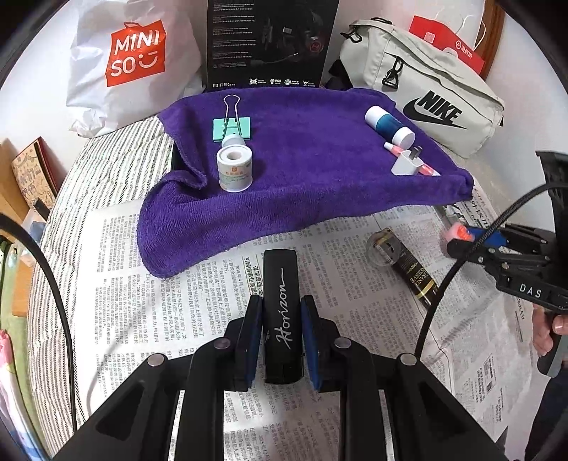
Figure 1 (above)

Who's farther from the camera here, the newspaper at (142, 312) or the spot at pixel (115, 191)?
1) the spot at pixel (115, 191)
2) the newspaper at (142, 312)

1) the spot at pixel (115, 191)

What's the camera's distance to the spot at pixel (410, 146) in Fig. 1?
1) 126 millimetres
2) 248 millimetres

2) 248 millimetres

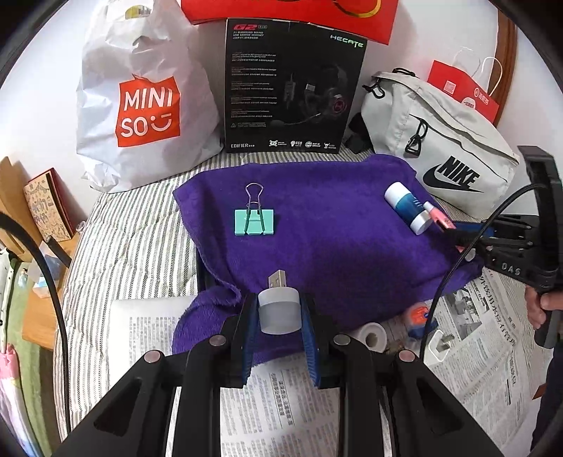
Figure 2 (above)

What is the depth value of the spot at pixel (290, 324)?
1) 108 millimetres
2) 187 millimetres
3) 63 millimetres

1) 108 millimetres

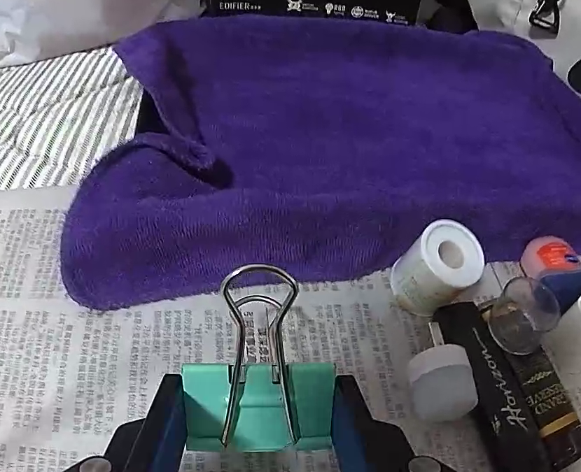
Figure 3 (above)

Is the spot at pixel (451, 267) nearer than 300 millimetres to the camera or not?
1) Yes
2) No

1) Yes

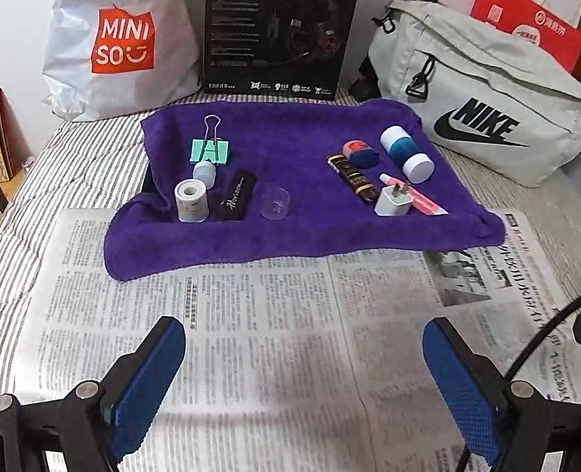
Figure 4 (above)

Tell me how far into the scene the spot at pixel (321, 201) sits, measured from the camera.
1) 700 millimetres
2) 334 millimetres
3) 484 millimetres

2) 334 millimetres

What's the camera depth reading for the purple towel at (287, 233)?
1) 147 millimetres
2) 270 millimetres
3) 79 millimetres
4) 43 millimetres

2) 270 millimetres

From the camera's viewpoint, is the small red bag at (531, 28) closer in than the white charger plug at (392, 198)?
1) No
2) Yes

1) No

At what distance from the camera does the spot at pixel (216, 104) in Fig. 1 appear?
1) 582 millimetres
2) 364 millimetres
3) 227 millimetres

3) 227 millimetres

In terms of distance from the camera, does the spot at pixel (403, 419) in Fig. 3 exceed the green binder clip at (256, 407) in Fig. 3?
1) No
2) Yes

2) Yes

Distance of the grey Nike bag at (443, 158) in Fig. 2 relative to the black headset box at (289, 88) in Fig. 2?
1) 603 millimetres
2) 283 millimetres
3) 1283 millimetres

2) 283 millimetres

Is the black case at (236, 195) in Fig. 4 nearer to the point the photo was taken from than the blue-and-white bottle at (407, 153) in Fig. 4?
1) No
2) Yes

2) Yes

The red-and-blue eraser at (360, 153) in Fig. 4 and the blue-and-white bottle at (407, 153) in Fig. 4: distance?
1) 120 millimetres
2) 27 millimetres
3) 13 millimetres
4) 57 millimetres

4) 57 millimetres

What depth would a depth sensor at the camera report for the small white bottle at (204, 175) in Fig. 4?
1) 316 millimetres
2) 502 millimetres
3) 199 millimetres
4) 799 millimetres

1) 316 millimetres

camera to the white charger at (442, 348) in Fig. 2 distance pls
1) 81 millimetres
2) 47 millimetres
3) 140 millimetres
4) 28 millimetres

3) 140 millimetres

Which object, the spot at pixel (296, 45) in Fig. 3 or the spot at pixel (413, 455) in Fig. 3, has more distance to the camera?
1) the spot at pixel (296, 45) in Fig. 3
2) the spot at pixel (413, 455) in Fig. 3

1) the spot at pixel (296, 45) in Fig. 3

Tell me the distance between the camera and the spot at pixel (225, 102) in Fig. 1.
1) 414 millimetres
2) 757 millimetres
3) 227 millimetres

3) 227 millimetres

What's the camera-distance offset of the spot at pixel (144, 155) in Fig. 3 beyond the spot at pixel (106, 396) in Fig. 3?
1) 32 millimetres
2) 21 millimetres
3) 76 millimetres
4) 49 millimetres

1) 32 millimetres

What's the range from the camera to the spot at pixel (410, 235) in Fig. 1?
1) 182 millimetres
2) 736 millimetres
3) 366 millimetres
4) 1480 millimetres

1) 182 millimetres

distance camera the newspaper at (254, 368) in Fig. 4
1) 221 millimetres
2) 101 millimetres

1) 221 millimetres

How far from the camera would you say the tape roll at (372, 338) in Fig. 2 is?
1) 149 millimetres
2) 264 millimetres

1) 149 millimetres

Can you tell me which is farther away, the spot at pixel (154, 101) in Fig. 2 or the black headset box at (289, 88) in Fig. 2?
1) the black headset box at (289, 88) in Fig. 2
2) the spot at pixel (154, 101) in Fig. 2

1) the black headset box at (289, 88) in Fig. 2

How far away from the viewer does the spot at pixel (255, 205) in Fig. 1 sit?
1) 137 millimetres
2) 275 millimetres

1) 137 millimetres

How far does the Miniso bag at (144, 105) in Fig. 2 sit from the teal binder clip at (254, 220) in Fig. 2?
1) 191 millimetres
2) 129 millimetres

1) 191 millimetres

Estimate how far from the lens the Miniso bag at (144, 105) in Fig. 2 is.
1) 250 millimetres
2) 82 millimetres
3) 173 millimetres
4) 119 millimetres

3) 173 millimetres

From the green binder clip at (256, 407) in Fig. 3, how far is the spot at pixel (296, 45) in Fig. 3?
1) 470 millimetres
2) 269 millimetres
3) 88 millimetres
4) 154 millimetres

2) 269 millimetres

